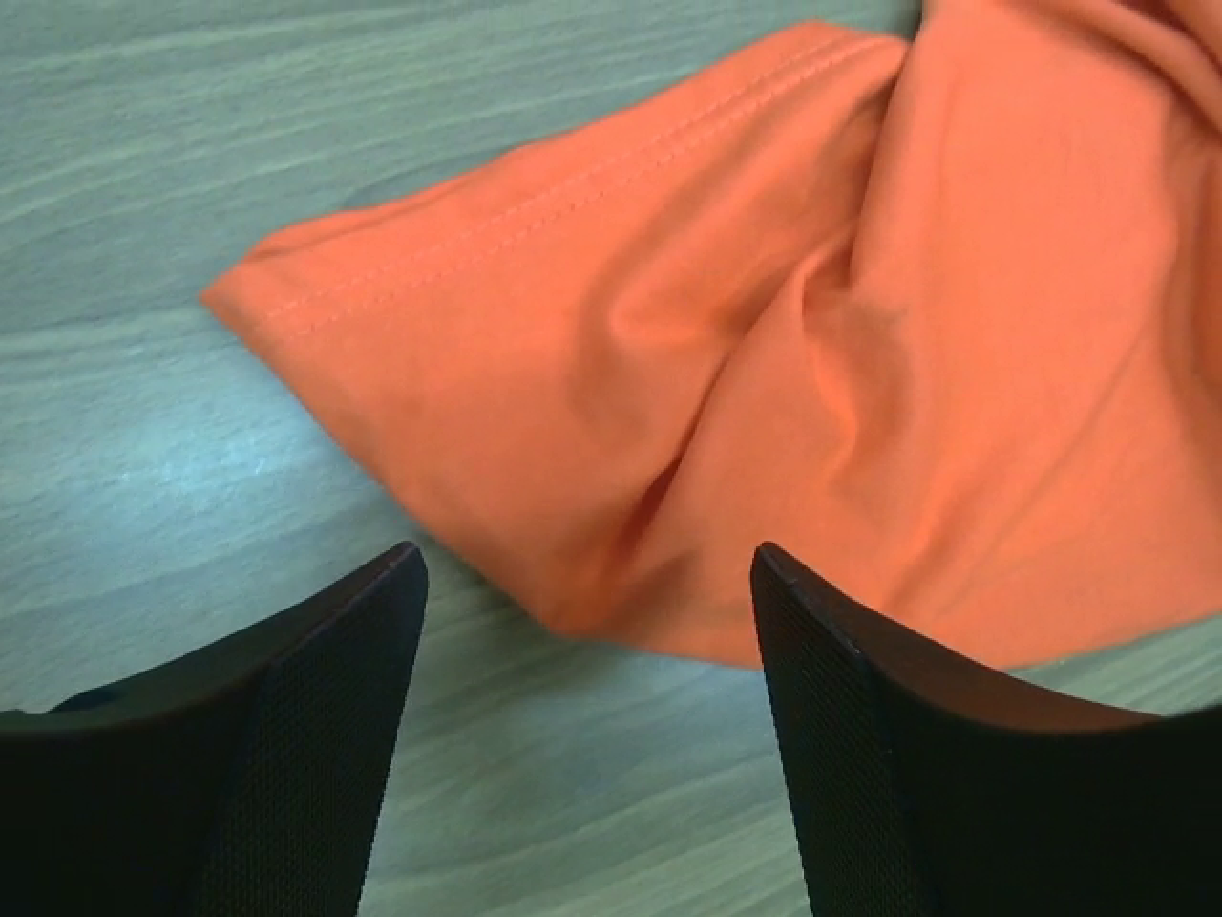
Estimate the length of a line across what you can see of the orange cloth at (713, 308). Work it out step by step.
Physical size: about 14.6 cm
Edge pixels: (713, 67), (713, 660)
Size in pixels = 660 - 67 = 593 px
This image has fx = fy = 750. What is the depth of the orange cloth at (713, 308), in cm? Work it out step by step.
Distance from the camera = focal length * physical size / size in pixels = 750 * 14.6 / 593 = 18.5 cm
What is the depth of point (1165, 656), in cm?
22.2
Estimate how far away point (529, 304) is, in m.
0.171
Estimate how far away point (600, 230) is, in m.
0.175
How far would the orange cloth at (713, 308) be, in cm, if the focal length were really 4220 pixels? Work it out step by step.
Distance from the camera = focal length * physical size / size in pixels = 4220 * 14.6 / 593 = 103.9 cm
